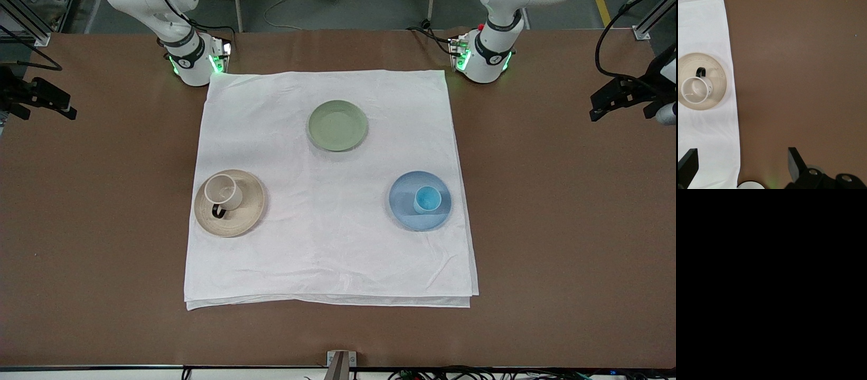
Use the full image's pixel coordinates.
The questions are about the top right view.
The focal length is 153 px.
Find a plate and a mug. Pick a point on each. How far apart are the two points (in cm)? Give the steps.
Plate: pixel (717, 74), depth ~ 59.9 cm
Mug: pixel (696, 90), depth ~ 59.8 cm
Gap across the image ~ 10.3 cm
Depth gap = 59.9 - 59.8 = 0.1 cm
Total distance = sqrt(gap across the image**2 + depth gap**2) = sqrt(10.3**2 + 0.1**2) = 10.3 cm
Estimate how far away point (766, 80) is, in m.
0.608
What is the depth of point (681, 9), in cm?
56.0
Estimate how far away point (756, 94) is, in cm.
61.9
